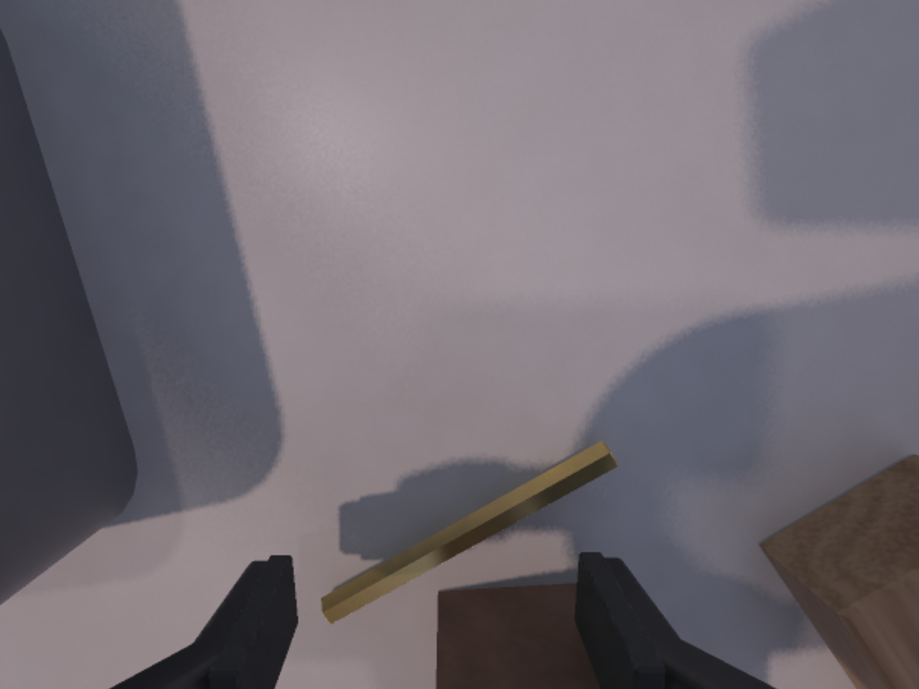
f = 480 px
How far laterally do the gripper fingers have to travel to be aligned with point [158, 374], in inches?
2.5 inches left to line up with point [158, 374].

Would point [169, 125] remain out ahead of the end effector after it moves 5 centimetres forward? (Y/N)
N

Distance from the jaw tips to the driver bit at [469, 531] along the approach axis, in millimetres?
11 millimetres in the pointing direction.

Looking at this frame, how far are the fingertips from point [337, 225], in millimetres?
It measures 79 millimetres.

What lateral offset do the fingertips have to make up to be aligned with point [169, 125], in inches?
2.2 inches left.

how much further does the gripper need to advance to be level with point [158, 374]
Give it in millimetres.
Still 21 millimetres.

